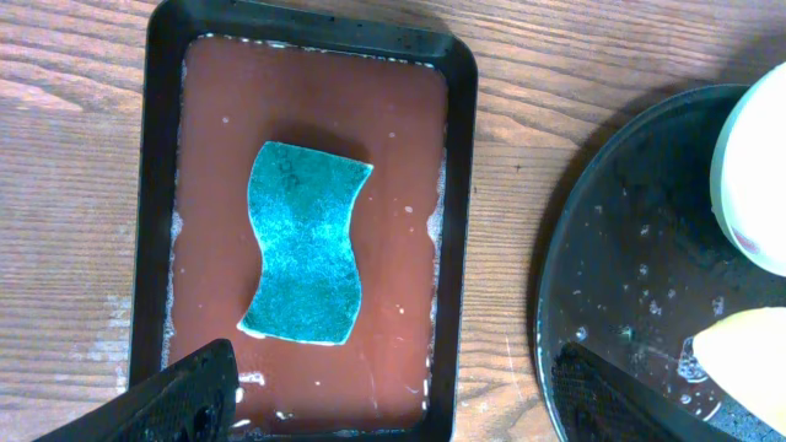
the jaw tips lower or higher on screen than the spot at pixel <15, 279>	lower
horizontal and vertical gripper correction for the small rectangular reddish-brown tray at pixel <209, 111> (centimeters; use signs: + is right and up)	[-12, 2]
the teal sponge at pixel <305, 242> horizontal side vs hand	left
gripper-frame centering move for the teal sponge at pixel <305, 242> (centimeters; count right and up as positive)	[-5, -5]
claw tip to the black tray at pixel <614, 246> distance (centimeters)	28
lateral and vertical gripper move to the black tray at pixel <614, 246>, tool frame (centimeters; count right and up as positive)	[17, -8]
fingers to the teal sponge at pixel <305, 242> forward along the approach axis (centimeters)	14
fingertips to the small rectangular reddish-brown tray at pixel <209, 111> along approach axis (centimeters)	18
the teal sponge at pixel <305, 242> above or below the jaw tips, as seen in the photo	above
